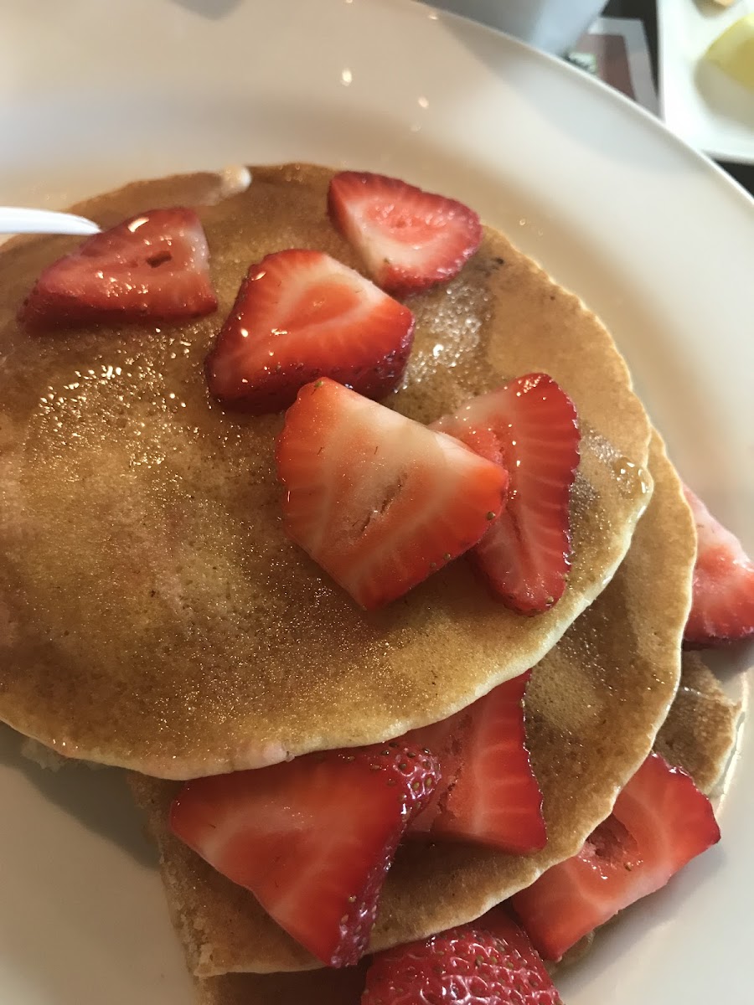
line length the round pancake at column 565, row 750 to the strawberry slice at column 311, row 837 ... 5 centimeters
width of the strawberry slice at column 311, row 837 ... 4 centimeters
